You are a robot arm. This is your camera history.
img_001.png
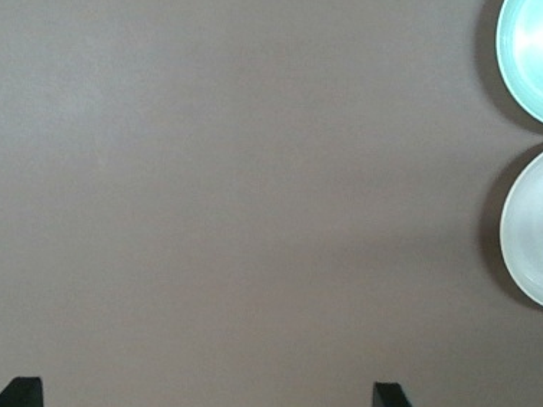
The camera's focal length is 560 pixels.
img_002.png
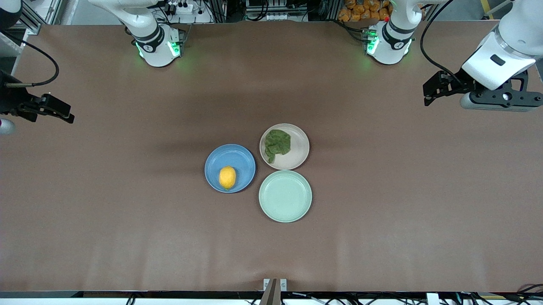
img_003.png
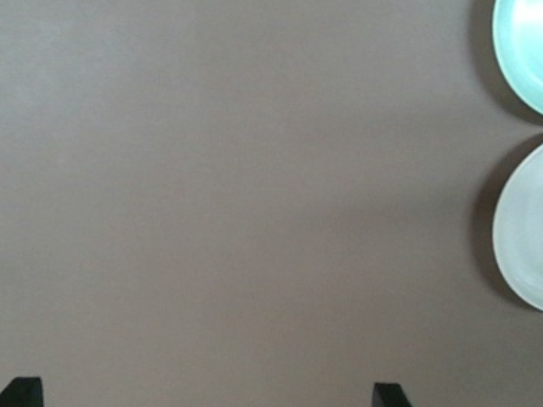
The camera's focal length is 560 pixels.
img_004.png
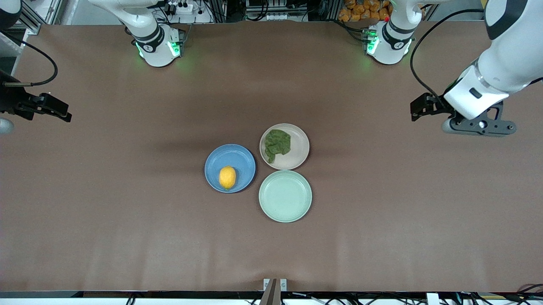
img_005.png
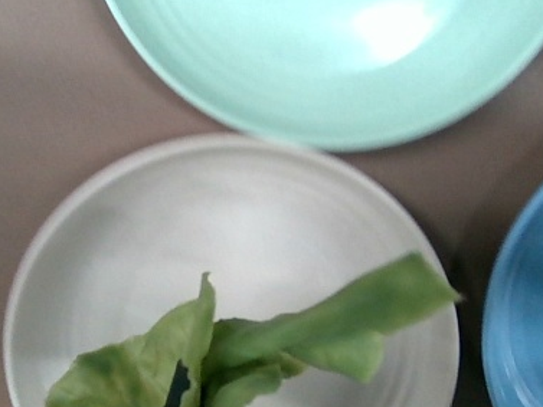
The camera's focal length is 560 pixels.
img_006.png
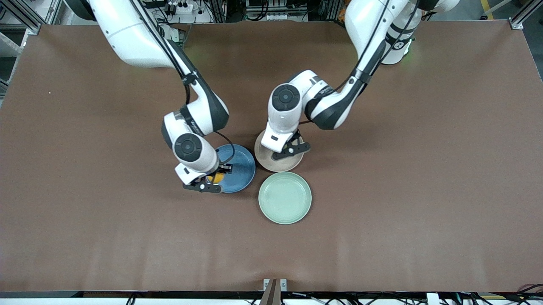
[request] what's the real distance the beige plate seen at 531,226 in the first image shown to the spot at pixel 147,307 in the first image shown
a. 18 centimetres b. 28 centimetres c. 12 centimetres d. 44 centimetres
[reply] d. 44 centimetres
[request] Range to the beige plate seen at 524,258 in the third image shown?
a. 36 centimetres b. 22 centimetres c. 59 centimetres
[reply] c. 59 centimetres
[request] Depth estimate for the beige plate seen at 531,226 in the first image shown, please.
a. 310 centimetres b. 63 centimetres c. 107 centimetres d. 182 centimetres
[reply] b. 63 centimetres
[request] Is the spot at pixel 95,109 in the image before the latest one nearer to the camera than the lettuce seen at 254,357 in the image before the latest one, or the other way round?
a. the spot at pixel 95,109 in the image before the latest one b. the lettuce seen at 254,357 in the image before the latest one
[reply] b. the lettuce seen at 254,357 in the image before the latest one
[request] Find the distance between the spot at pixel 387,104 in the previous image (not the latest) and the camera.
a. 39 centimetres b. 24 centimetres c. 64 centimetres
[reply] b. 24 centimetres
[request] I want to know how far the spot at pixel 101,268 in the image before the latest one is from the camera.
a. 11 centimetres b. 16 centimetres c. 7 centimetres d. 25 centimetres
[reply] d. 25 centimetres
